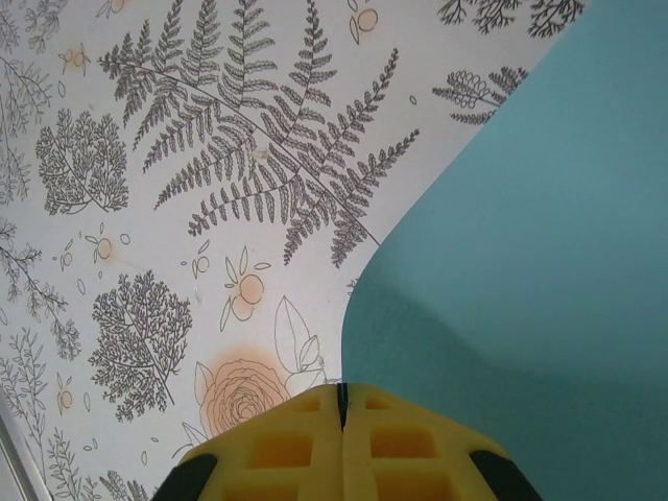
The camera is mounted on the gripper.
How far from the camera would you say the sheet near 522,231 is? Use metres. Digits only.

0.103

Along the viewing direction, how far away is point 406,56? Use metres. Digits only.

0.128

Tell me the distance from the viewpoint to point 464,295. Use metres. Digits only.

0.108

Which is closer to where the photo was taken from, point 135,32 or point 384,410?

point 384,410

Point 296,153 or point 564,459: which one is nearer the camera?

point 564,459

